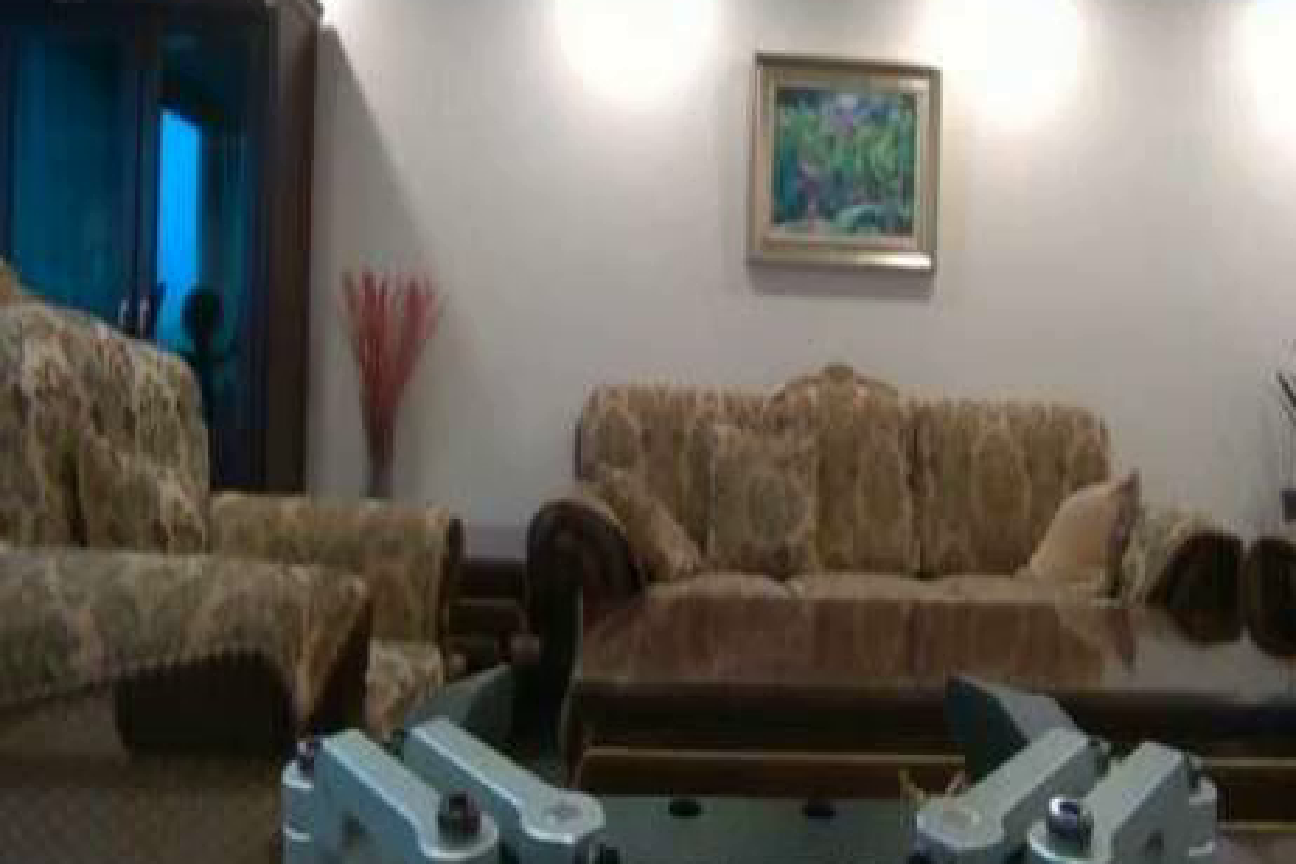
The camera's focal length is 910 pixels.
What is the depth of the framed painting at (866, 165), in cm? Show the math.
Actual size ≈ 78.6 cm
Edges: (749, 161), (937, 168)
Apparent size = √((937 − 749)² + (168 − 161)²) = 188 px
Depth = focal length × actual size ÷ apparent size = 910 × 78.6 ÷ 188 = 380.5 cm
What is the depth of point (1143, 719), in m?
1.683
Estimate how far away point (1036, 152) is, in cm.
383.0
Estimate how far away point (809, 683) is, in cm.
168.2
